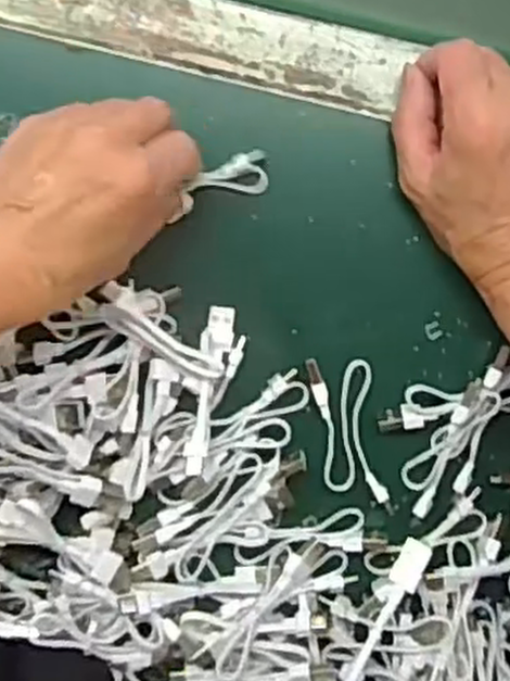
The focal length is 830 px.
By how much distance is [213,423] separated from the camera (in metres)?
0.418

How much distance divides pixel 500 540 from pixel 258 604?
0.120 metres

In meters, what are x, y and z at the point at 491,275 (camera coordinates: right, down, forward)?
(0.110, -0.031, 0.378)

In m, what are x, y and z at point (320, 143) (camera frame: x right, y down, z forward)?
(0.034, -0.101, 0.414)

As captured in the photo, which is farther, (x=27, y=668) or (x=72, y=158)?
(x=27, y=668)

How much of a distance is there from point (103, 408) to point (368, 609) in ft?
0.527

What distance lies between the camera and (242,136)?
1.361 feet

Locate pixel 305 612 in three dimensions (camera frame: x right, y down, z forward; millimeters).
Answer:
(25, 126, 410)

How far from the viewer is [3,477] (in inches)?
15.58

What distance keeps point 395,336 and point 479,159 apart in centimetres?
10.2

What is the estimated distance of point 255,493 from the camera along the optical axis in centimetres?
40.7

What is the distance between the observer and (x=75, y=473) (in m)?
0.405

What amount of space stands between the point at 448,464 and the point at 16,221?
9.18 inches

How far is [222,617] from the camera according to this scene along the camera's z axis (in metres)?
0.410

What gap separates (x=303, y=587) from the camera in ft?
1.375

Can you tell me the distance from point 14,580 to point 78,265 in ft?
0.577

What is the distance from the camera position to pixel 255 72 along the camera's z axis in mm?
419

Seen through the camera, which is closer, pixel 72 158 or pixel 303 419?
pixel 72 158

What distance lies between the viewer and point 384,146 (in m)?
0.412

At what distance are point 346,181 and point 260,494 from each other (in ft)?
0.522

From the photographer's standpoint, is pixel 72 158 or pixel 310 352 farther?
pixel 310 352
